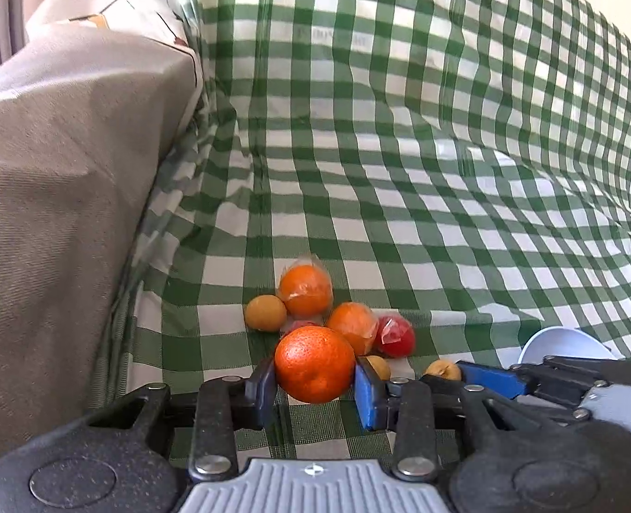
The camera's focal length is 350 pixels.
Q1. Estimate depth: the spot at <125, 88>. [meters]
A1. About 0.202 m

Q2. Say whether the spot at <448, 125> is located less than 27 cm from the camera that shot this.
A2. No

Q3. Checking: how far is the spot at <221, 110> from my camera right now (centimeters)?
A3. About 43.9 cm

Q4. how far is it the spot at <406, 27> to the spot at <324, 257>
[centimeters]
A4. About 41.2 cm

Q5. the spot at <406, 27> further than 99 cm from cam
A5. No

